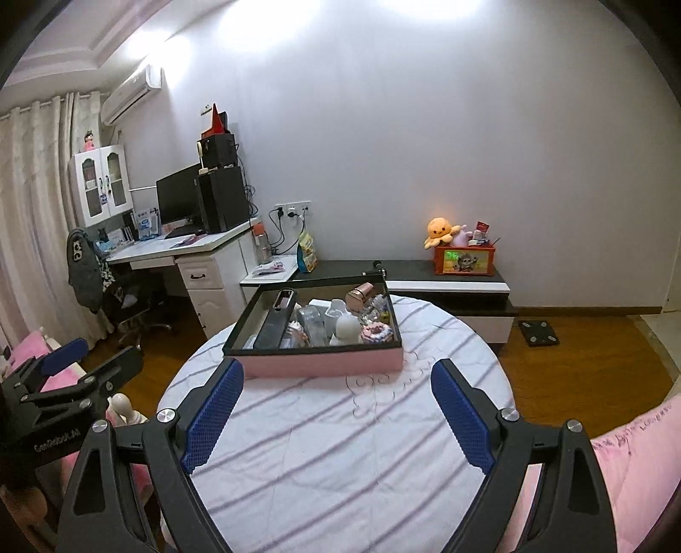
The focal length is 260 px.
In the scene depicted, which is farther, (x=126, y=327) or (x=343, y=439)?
(x=126, y=327)

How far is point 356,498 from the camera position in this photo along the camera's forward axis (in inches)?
8.33

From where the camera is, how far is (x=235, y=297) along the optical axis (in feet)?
4.674

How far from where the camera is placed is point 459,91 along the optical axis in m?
1.003

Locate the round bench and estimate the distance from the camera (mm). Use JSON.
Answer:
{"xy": [341, 447], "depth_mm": 277}

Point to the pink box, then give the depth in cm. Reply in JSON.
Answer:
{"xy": [324, 364], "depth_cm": 37.6}

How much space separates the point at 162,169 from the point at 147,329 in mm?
1365

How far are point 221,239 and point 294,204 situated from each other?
0.516 meters

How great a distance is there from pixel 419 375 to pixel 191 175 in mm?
1766

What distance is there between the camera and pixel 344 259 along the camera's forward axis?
165.0 centimetres

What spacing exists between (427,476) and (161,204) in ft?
7.048

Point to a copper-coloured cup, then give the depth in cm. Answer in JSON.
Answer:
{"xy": [360, 297], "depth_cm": 51.9}

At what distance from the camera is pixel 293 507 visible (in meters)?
0.206

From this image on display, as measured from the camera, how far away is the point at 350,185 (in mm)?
1427

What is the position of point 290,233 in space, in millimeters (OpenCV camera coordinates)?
(-284, -370, 1637)

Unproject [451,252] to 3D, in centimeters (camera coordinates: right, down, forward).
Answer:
(59.8, -20.4, 125.3)

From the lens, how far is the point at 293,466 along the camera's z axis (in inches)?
10.07

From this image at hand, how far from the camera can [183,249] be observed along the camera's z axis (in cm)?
125.0

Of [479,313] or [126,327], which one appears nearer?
[479,313]

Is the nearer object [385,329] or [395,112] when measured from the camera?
[385,329]
